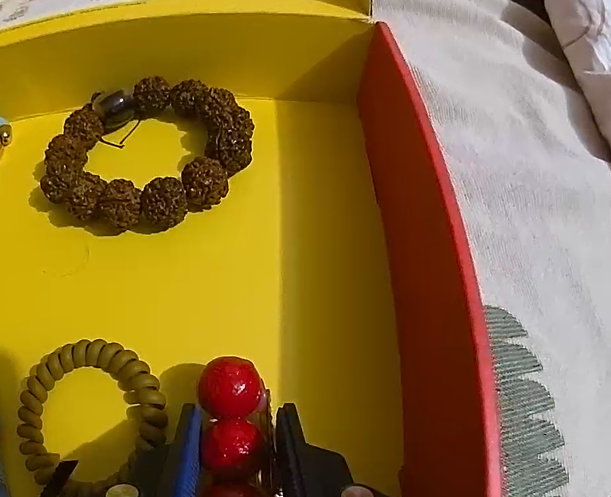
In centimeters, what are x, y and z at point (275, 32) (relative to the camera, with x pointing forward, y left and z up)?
(18.4, 1.0, 10.5)

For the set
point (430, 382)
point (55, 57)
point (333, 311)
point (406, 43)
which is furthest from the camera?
point (406, 43)

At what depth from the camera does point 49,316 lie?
137mm

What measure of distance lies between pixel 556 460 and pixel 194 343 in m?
0.155

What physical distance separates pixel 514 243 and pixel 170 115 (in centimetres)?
18.1

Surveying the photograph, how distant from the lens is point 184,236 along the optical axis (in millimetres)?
161

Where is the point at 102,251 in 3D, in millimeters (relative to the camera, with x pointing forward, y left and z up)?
(154, 80, 1)

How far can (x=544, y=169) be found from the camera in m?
0.217

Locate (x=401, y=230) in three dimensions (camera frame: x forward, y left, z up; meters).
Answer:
(0.155, -0.036, 0.007)

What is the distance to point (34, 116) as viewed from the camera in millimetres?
199

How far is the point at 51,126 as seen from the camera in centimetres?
19.5

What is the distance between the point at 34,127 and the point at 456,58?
0.268 m

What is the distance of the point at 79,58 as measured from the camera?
17.9 cm

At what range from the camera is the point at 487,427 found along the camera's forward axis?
8.4 centimetres

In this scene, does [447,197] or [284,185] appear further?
[284,185]

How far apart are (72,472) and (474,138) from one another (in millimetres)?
242

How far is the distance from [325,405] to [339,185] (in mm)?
95

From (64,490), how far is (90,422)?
0.085 feet

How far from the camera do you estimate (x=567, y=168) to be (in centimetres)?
22.0

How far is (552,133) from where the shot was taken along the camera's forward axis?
0.768 ft

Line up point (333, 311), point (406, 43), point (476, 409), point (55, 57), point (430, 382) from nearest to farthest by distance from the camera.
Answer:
1. point (476, 409)
2. point (430, 382)
3. point (333, 311)
4. point (55, 57)
5. point (406, 43)

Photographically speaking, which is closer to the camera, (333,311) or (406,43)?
(333,311)
